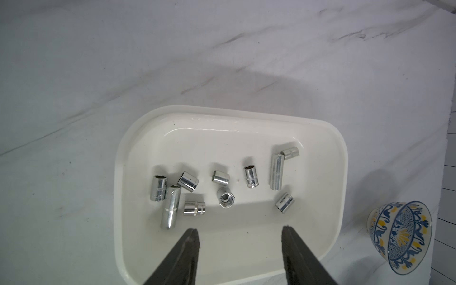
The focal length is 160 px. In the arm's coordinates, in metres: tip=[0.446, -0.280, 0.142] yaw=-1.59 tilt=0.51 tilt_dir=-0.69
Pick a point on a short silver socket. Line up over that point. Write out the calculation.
Short silver socket: pixel (220, 177)
Where the gripper would land: (203, 177)
Error right in the image ≈ 0.023 m
Error up in the image ≈ -0.002 m
Image right, in the arm's axes = (cos(yaw), sin(yaw)) = (cos(-1.59), sin(-1.59)) = (-0.019, -1.000)
Image up, in the arm's axes = (-sin(yaw), cos(yaw)) = (1.000, -0.019)
Move = error right * image right + error up * image up = 0.023 * (-0.019, -1.000) + (-0.002) * (1.000, -0.019) = (-0.002, -0.023) m
New position = tip + move = (0.446, -0.280) + (-0.002, -0.023) = (0.444, -0.303) m
Length of the move = sqrt((-0.002)^2 + (-0.023)^2) = 0.023 m
Already lined up (within 0.02 m)? 0.023 >= 0.02, so no
